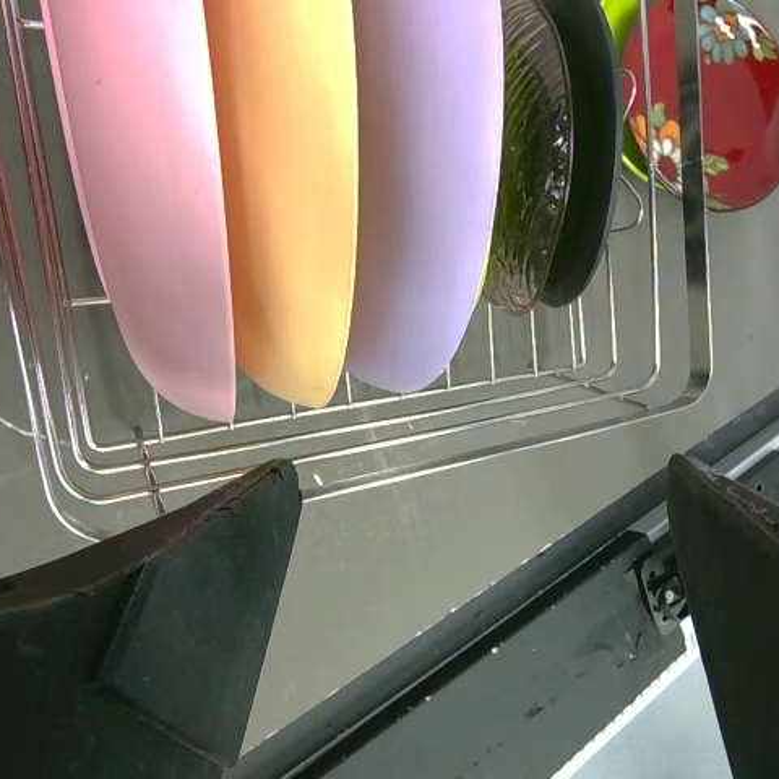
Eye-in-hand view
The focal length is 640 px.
When the rack @ [549, 377] is moved to the red plate @ [750, 106], does it go right or left in the photo?

Right.

The pink plate @ [130, 57] is where the red plate @ [750, 106] needs to go. Does it have to move closer to the camera or farther from the camera?

Closer.

Seen from the wrist camera, is moving the pink plate @ [130, 57] toward the dark plate @ [581, 23] a move to the right or to the left?

Right.

